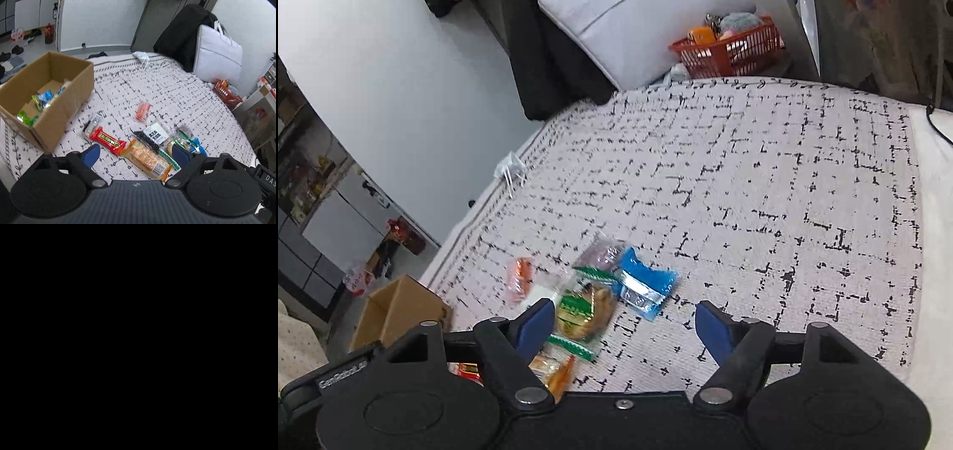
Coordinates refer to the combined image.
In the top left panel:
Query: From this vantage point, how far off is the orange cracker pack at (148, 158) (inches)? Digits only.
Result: 9.2
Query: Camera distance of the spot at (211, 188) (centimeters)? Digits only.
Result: 4.9
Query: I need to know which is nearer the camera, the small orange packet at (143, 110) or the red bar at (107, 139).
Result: red bar
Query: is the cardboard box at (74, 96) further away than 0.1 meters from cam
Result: yep
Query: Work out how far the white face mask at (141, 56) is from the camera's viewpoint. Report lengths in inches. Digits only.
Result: 18.8
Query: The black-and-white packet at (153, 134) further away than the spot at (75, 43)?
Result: nope
